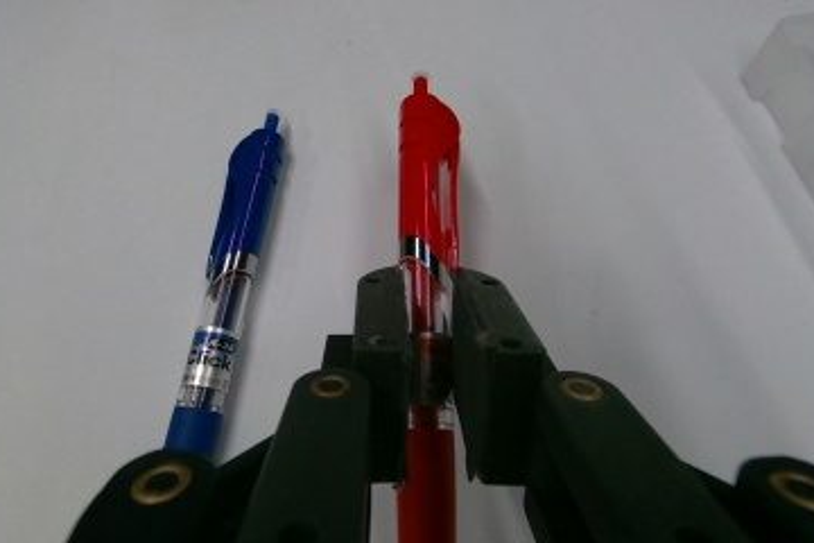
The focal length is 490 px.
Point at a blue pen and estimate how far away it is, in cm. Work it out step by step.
Location: (249, 186)
Endpoints: (207, 278), (249, 287)
Apparent size = √((249 - 207)² + (287 - 278)²) = 43 px
Actual size ≈ 1.2 cm
Distance = focal length × actual size / apparent size = 490 × 1.2 / 43 = 13.7 cm
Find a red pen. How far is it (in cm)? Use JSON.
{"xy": [428, 150], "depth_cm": 11.0}
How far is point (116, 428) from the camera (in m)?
0.128
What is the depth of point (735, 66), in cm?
16.2
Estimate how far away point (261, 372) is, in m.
0.132
